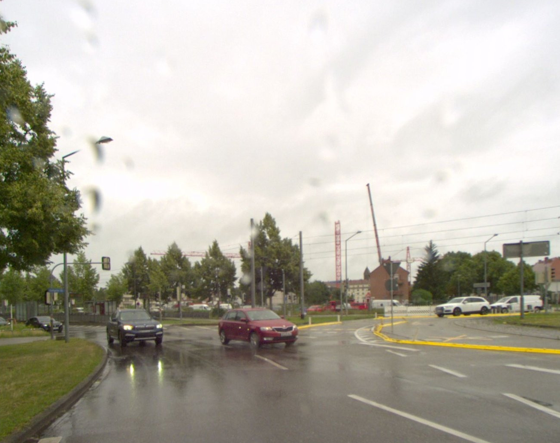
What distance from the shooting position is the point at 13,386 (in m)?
7.63

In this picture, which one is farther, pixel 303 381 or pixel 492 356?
pixel 492 356

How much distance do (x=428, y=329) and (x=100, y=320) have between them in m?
34.6

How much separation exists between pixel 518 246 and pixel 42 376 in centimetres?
2230

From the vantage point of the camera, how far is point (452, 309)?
34.5 metres

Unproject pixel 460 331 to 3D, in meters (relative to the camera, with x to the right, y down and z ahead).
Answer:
(7.71, 4.79, 17.28)

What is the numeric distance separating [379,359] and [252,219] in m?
23.3

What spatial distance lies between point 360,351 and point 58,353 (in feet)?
37.5

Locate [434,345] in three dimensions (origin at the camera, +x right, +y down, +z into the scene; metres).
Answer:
(4.69, 3.84, 12.17)

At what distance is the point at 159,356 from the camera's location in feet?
51.1

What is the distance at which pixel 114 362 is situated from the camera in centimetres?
1186

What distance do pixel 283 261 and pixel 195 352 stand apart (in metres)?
41.8

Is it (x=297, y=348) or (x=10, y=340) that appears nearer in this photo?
(x=297, y=348)

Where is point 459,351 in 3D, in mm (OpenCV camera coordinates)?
(5038, 3699, 11214)

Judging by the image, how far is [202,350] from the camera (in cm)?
1397

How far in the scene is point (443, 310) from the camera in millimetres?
35224

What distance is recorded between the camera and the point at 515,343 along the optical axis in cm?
1243

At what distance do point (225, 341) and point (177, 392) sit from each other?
27.6 ft

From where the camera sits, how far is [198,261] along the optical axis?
6229cm

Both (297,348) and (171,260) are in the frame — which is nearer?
(297,348)

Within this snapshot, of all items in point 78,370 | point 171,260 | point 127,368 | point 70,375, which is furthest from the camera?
point 171,260

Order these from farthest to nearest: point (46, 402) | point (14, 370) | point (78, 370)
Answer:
point (14, 370) → point (78, 370) → point (46, 402)

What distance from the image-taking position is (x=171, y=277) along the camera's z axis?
64259mm
